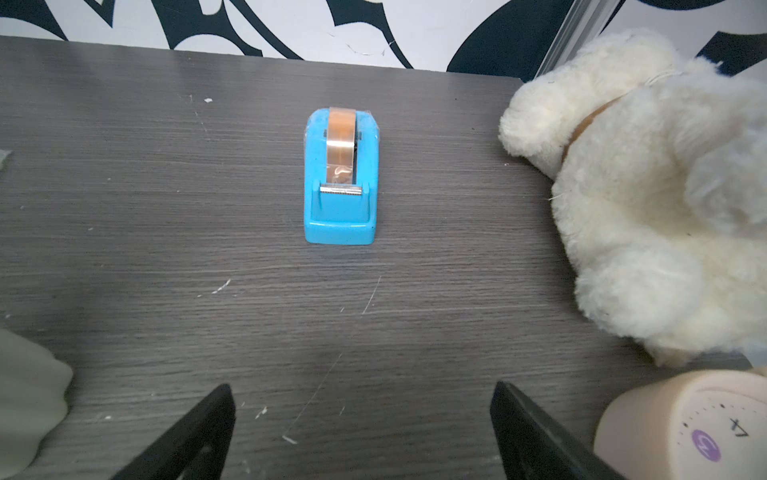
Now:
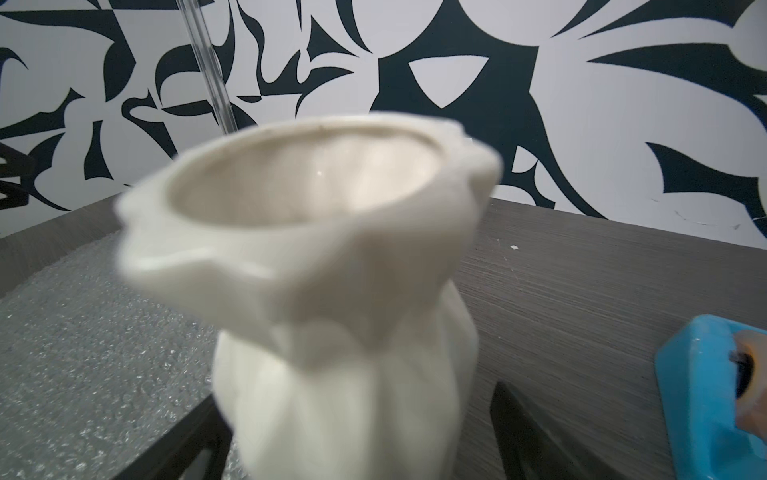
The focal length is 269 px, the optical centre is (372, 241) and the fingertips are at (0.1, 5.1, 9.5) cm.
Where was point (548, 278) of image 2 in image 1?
[239, 122]
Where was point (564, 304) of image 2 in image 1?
[249, 141]
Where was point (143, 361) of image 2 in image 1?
out of view
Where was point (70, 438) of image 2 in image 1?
out of view
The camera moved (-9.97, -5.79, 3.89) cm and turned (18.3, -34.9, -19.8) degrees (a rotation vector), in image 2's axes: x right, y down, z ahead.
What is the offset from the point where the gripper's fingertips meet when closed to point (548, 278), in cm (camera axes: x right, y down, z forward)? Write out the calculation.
Same point in image 1: (239, 122)
Lens distortion: small
With the camera's turn undone = (239, 122) rotated by (-18.3, 34.9, 19.8) degrees = (441, 214)
Parallax in x = 441 - 548 = -107 px
Pixels from centre = 441 - 372 = 69 px
Depth = (focal length * move right - pixels from centre * move ahead) / parallax = (269 * (-9.97) - 69 * 3.89) / (-107) = (-2681.93 - 268.41) / (-107) = -2950.34 / (-107) = 27.6 cm
Right of the camera: about 18.1 cm
Down from the camera: about 3.5 cm
From the fingertips = (right, down, depth) - fingertips = (18.1, 3.5, 27.6) - (0.1, 5.1, 9.5) = (18.0, -1.6, 18.1) cm
Between the fingers? no
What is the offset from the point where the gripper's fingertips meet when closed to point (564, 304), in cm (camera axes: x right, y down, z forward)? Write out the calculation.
Same point in image 1: (249, 141)
Lens distortion: small
With the camera's turn undone = (249, 141) rotated by (-18.3, 34.9, 19.8) degrees = (444, 230)
Parallax in x = 444 - 564 = -120 px
Pixels from centre = 444 - 372 = 72 px
Depth = (focal length * move right - pixels from centre * move ahead) / parallax = (269 * (-9.97) - 72 * 3.89) / (-120) = (-2681.93 - 280.08) / (-120) = -2962.01 / (-120) = 24.7 cm
Right of the camera: about 17.7 cm
Down from the camera: about 5.4 cm
From the fingertips = (right, down, depth) - fingertips = (17.7, 5.4, 24.7) - (0.1, 5.1, 9.5) = (17.6, 0.3, 15.2) cm
Between the fingers? no
